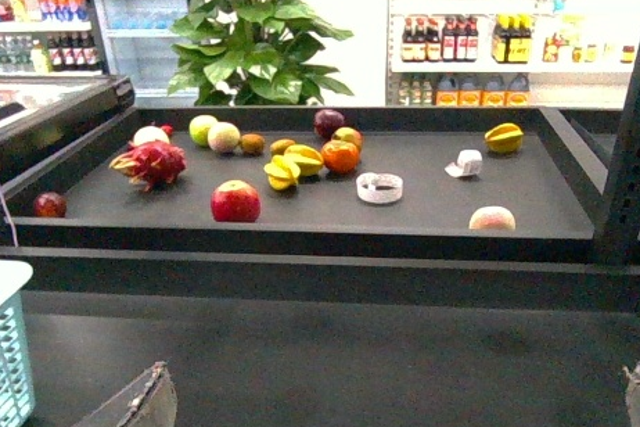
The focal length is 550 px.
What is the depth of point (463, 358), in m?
0.729
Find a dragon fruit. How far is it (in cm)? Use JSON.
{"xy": [154, 162], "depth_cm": 118.8}
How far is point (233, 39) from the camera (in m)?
2.153
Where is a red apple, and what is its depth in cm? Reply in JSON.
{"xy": [234, 197], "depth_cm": 104.3}
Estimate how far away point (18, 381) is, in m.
0.609
